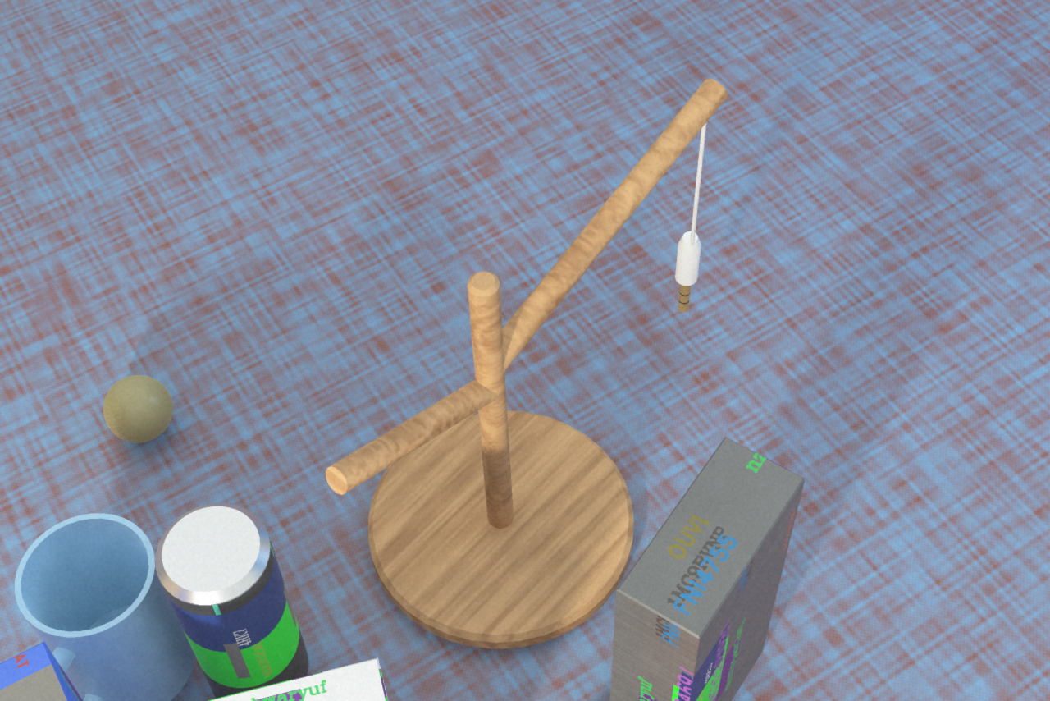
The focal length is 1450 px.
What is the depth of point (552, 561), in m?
0.795
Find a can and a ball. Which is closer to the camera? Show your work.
Can: pixel (230, 598), depth: about 65.7 cm
Ball: pixel (138, 409), depth: about 83.7 cm
Depths: 65.7 < 83.7
Closer: can
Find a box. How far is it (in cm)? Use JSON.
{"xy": [706, 584], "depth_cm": 60.6}
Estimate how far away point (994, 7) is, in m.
1.081
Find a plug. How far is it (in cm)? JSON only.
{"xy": [687, 268], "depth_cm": 83.1}
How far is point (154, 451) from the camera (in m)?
0.862
